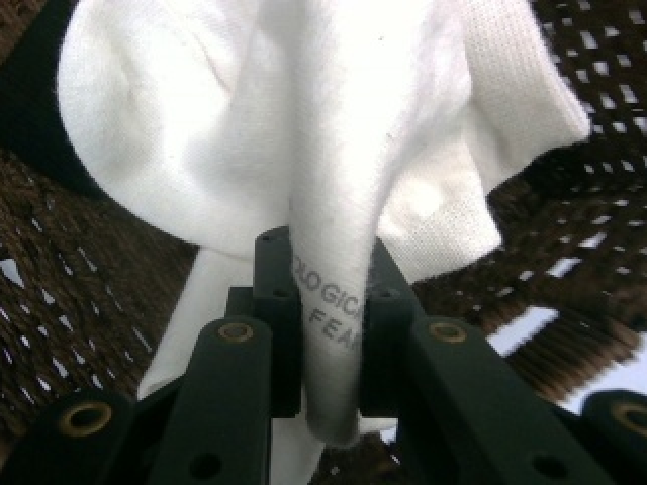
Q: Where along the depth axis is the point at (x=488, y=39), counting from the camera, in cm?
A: about 9.8 cm
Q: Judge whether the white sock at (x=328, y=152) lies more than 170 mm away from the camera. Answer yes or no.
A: no
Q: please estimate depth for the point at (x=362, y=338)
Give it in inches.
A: about 3.2 in
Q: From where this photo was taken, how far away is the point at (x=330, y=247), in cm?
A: about 7.6 cm
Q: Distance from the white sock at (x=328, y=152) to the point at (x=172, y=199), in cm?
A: about 6.1 cm
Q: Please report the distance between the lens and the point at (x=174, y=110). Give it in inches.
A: about 4.4 in
